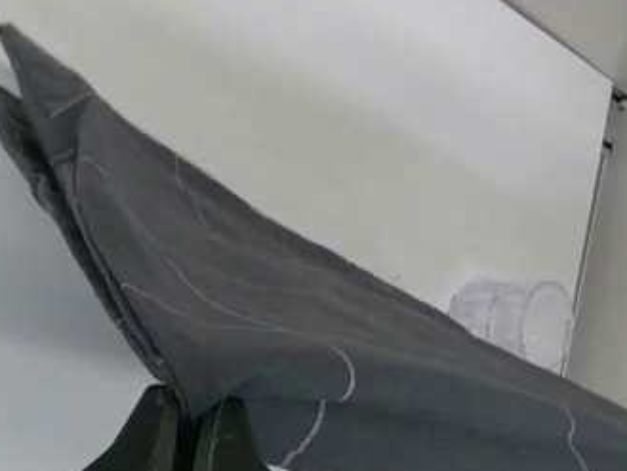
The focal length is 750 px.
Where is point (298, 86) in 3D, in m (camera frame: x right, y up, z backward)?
(-0.014, 0.118, -0.625)

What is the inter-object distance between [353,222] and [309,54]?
0.474 feet

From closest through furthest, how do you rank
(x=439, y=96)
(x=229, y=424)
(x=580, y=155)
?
1. (x=229, y=424)
2. (x=439, y=96)
3. (x=580, y=155)

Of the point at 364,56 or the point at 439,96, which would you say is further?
the point at 439,96

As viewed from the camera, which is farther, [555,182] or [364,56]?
[555,182]

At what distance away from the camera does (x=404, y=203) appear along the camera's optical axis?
71.0cm

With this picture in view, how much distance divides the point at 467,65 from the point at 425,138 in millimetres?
92

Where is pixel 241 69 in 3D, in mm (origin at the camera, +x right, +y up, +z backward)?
(-57, 125, -587)

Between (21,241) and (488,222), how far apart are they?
486 mm

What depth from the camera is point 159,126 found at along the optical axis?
536 millimetres

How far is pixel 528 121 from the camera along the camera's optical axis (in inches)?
32.77

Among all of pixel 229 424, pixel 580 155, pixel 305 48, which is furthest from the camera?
pixel 580 155

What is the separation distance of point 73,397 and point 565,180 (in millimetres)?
612

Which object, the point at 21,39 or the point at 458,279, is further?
the point at 458,279

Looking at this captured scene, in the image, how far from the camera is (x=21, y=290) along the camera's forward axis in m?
0.469

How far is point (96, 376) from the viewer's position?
0.503m

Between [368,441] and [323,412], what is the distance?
23 millimetres

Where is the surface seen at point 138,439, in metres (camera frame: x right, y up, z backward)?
(-0.027, -0.031, -0.109)

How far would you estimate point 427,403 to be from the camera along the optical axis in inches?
7.50

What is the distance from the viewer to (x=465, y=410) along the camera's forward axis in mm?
204

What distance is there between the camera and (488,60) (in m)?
0.786

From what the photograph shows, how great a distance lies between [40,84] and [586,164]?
654mm

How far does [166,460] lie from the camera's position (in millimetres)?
102
